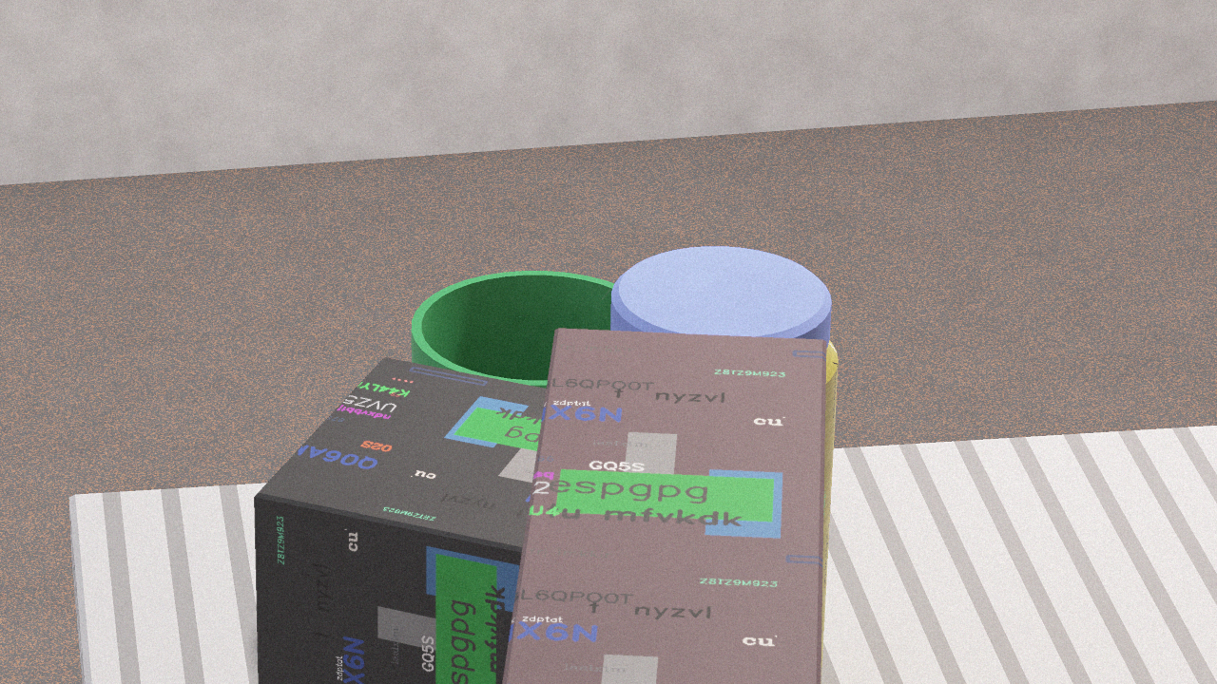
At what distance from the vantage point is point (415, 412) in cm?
89.0

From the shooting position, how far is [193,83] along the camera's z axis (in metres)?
3.486

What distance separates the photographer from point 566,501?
724 mm

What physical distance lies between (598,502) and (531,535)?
0.056ft

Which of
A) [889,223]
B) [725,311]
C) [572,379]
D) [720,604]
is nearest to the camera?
[720,604]

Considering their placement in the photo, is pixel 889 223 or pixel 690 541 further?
pixel 889 223

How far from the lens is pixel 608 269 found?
336.9 centimetres

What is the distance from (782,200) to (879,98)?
19.4 centimetres

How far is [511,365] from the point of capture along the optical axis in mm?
1251

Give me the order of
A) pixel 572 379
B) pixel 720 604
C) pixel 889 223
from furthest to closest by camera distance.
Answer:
pixel 889 223 > pixel 572 379 > pixel 720 604

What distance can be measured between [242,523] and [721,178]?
2.271 meters

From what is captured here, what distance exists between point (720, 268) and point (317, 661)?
283mm

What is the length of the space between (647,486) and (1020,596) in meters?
0.541

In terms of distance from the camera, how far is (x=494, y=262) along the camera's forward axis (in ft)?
11.076

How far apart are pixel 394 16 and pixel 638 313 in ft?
7.957

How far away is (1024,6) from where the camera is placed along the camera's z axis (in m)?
3.622

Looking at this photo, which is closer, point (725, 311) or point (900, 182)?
point (725, 311)

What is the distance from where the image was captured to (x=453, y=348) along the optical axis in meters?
1.236

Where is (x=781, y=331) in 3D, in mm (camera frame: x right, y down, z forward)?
(47, -3, 1088)

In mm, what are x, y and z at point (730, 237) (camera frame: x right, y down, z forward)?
(104, -89, 3428)

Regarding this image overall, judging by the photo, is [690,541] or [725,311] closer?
[690,541]

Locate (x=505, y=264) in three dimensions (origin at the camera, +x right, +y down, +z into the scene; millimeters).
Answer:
(-86, -65, 3373)

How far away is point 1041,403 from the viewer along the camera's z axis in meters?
3.172
